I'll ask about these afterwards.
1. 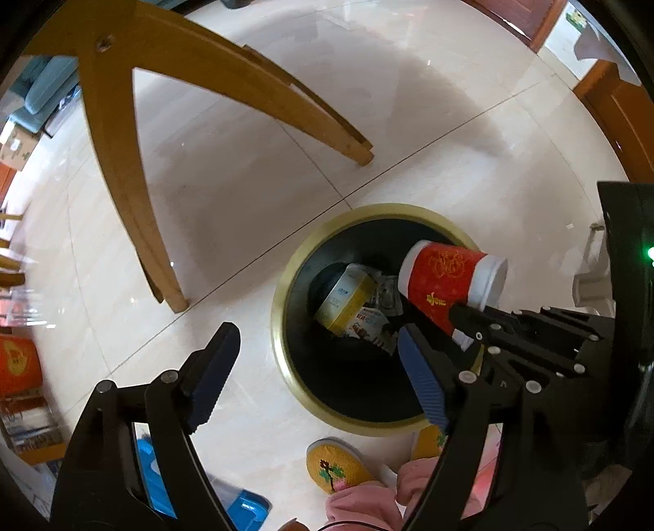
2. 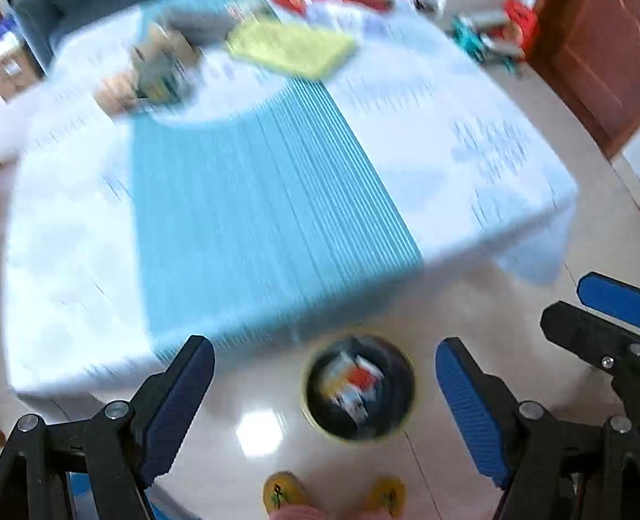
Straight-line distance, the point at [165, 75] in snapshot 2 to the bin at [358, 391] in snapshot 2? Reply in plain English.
The 3D distance between the point at [165, 75] in snapshot 2 and the bin at [358, 391] in snapshot 2 comes to 75.3 centimeters.
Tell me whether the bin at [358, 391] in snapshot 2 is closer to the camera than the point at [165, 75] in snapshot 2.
no
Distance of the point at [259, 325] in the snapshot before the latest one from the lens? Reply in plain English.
Relative to the camera, the point at [259, 325] in the snapshot before the latest one sits at a depth of 49.1 centimeters.
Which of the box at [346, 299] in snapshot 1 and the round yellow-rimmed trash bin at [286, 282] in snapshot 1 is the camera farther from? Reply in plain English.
For the box at [346, 299] in snapshot 1 versus the round yellow-rimmed trash bin at [286, 282] in snapshot 1, the deeper object is the box.
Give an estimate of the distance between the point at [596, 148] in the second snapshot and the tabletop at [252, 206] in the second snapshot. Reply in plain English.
The Euclidean distance from the point at [596, 148] in the second snapshot to the tabletop at [252, 206] in the second snapshot measures 186.7 centimeters.
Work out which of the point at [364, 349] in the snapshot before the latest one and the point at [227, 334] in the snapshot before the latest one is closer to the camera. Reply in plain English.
Between the point at [364, 349] in the snapshot before the latest one and the point at [227, 334] in the snapshot before the latest one, the one that comes first in depth is the point at [227, 334] in the snapshot before the latest one.
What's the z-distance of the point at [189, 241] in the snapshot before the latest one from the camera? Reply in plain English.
The image puts the point at [189, 241] in the snapshot before the latest one at a depth of 53.4 centimeters.
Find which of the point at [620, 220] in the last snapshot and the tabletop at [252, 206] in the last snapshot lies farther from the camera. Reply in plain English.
Between the point at [620, 220] in the last snapshot and the tabletop at [252, 206] in the last snapshot, the more distant from the lens is the point at [620, 220] in the last snapshot.
